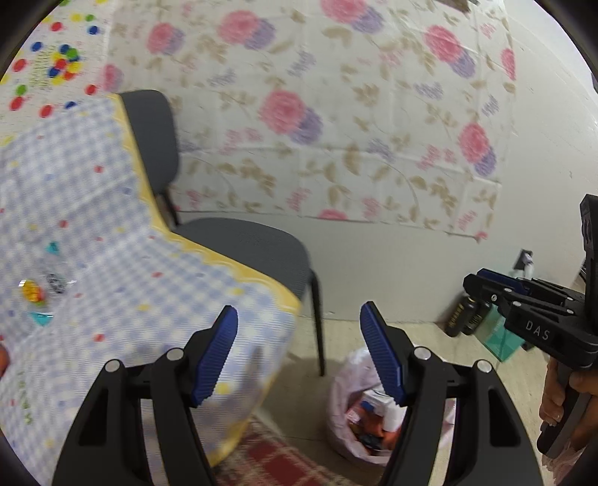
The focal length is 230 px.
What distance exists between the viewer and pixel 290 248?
1.260ft

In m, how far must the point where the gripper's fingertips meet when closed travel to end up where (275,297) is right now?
0.164

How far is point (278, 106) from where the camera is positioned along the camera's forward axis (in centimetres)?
46.1

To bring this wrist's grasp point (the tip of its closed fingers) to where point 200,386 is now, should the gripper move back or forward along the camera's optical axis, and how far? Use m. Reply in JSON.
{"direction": "back", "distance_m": 0.066}

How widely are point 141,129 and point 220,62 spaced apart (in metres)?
0.253

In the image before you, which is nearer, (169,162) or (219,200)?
(169,162)

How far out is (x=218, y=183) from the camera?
590mm

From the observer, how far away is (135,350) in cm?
19.8

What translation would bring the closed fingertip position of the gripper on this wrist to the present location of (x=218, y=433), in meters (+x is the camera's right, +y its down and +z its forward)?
(-0.086, 0.161, 0.052)

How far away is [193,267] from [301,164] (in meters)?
0.356

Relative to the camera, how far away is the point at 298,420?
1.694 ft

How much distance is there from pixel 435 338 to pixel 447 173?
607 millimetres

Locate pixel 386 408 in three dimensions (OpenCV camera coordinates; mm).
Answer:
(180, 317, 367)

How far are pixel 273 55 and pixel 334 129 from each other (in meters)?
0.238

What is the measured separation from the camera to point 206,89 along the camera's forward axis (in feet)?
1.455

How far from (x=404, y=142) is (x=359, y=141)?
0.370 feet

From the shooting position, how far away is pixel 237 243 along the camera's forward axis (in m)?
0.389

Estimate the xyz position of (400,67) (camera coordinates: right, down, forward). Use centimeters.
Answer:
(23.4, -42.2, 36.1)

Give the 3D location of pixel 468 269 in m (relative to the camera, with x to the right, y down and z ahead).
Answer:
(0.582, 0.058, 0.629)

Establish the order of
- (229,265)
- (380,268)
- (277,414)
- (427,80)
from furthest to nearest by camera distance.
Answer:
(380,268)
(277,414)
(427,80)
(229,265)

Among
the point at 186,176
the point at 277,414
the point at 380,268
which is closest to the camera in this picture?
the point at 277,414

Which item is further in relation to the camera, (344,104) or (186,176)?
(186,176)

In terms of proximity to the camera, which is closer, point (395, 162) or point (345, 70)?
point (345, 70)

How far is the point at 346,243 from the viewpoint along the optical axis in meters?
0.644

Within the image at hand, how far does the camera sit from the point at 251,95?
450mm

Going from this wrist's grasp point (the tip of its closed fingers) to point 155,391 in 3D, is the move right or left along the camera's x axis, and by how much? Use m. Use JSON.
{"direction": "left", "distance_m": 0.045}

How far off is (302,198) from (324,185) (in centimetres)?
6.8
